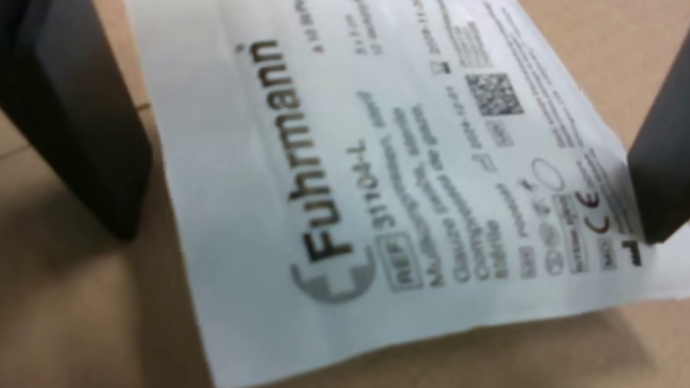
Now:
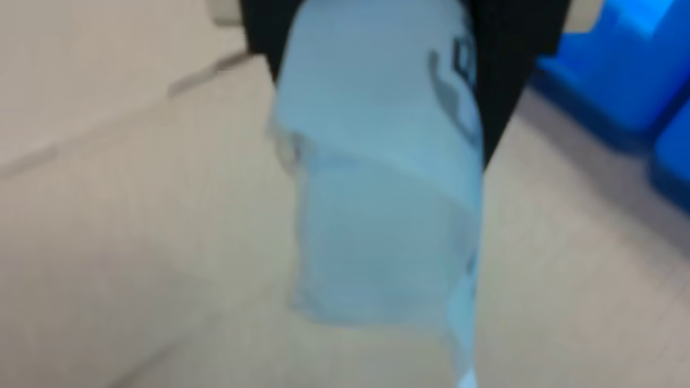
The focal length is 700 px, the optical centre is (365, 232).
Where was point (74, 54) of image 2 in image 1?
out of view
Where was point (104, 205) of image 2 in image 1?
out of view
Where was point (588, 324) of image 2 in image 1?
out of view
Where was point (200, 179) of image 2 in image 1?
out of view
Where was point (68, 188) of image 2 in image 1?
out of view
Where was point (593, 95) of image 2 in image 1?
out of view
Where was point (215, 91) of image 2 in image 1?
out of view
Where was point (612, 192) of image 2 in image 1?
out of view
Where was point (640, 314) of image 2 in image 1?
out of view
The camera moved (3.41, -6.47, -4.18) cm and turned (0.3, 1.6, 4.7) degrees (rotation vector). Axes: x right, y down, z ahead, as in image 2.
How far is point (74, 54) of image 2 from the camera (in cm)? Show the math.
In image 1: out of view, so can't triangulate
Estimated depth ~ 24.1 cm
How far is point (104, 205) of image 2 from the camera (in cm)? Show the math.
In image 1: out of view, so can't triangulate
Estimated depth ~ 20.9 cm
